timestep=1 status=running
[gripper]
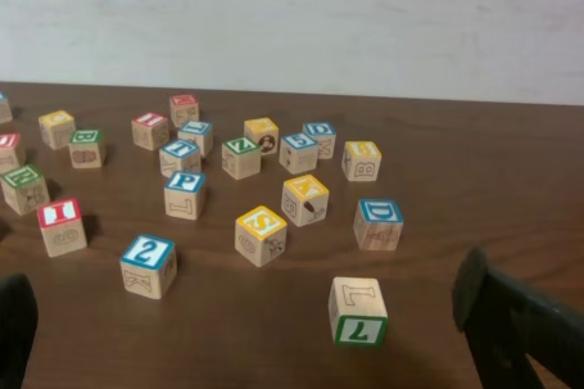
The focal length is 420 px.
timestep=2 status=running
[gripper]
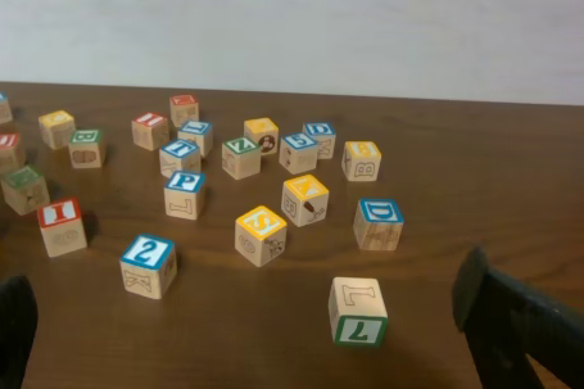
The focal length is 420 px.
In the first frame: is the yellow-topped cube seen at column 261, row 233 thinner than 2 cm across No
